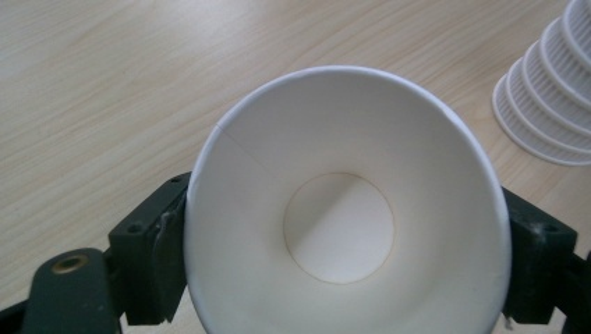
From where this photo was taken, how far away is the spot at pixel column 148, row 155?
approximately 0.19 metres
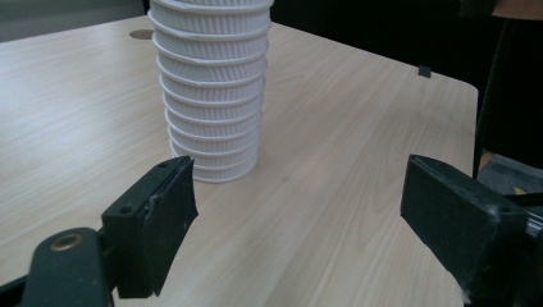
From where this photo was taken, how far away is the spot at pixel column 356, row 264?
approximately 0.19 metres
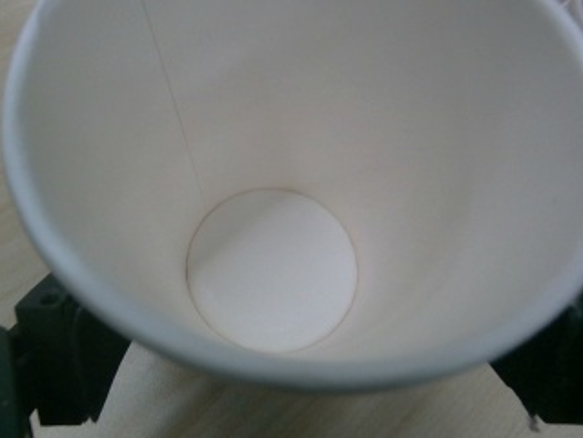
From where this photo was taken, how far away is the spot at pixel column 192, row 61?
approximately 0.09 metres
